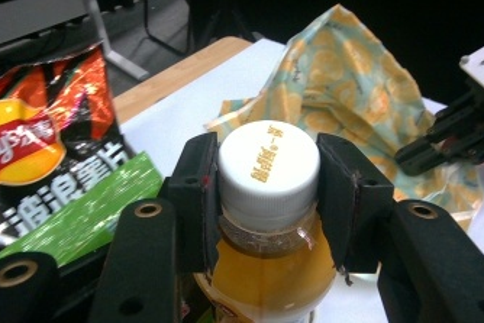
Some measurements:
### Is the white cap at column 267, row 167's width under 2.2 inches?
Yes.

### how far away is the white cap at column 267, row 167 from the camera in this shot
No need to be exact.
Looks like 4 inches.

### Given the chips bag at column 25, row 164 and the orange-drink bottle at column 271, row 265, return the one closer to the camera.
The orange-drink bottle is the nearer one.

